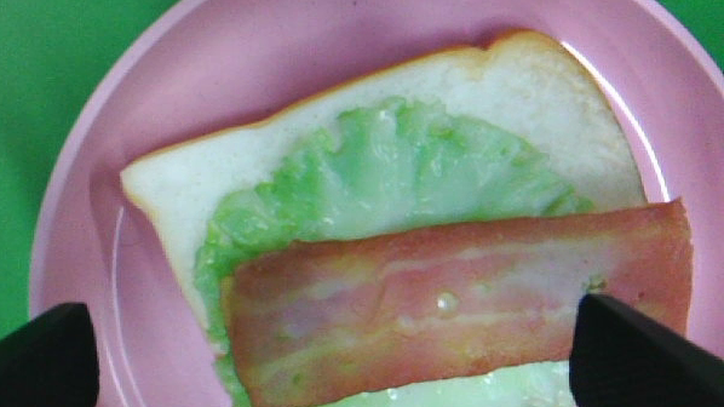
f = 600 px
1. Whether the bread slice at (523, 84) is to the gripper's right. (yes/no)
yes
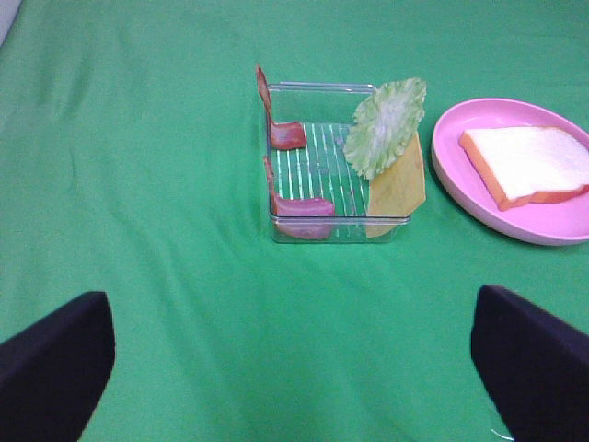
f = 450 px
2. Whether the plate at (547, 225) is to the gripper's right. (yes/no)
yes
